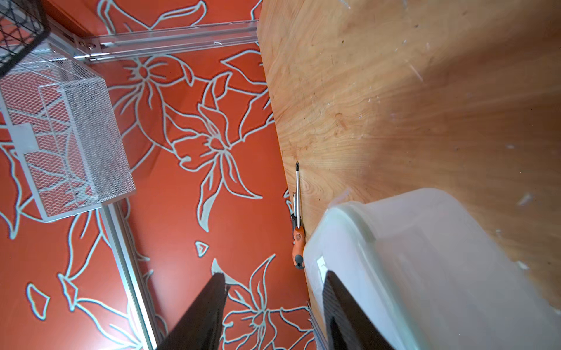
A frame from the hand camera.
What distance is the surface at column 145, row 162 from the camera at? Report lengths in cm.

Roughly 48.3 cm

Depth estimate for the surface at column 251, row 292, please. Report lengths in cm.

Roughly 56.7 cm

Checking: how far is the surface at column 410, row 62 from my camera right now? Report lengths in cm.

Roughly 12.5 cm

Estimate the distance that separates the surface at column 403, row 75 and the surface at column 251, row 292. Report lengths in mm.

Roughly 603 mm

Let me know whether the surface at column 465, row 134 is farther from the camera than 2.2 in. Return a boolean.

True

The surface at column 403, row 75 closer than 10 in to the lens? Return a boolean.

True

